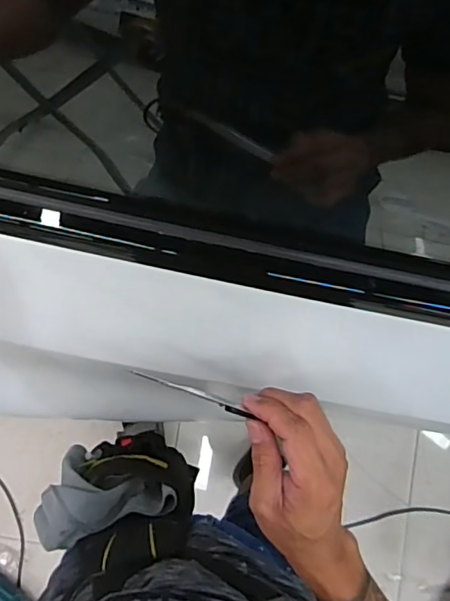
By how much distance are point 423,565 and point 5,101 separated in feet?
6.615

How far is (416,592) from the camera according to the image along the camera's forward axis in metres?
1.434

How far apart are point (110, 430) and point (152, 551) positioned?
0.889 meters

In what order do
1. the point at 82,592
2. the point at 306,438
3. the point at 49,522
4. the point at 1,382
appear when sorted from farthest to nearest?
the point at 49,522 > the point at 1,382 > the point at 82,592 > the point at 306,438

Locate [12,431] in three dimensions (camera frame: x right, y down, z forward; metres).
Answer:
(-0.560, 0.340, 1.354)

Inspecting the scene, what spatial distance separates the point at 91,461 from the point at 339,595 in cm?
34.8

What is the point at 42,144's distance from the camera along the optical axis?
156.9 centimetres

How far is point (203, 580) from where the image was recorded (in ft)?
1.466

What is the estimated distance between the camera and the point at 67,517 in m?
0.577

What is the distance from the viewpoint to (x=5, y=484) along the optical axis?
1.347 meters

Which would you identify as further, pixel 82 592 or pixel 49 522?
pixel 49 522

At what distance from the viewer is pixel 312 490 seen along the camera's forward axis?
34.8cm

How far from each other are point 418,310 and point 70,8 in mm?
476

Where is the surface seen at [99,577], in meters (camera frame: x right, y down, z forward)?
(-0.117, 0.252, 0.490)

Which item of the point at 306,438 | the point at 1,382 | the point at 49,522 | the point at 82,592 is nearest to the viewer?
the point at 306,438

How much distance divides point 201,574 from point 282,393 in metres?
0.201

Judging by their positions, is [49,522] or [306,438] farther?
[49,522]

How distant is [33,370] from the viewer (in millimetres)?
517

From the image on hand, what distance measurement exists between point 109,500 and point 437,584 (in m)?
1.182

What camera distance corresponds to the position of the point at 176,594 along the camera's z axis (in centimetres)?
39.8

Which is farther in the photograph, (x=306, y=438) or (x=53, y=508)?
(x=53, y=508)

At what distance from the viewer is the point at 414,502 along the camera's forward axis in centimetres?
147.6

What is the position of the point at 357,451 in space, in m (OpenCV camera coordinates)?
(0.344, 0.396, 1.464)
